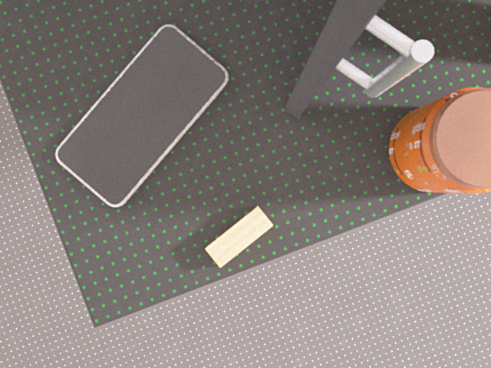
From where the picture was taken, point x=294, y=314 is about 61.9 inches away.
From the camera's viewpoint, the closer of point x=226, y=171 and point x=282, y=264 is point x=226, y=171.
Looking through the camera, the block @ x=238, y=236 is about 25.9 inches away.
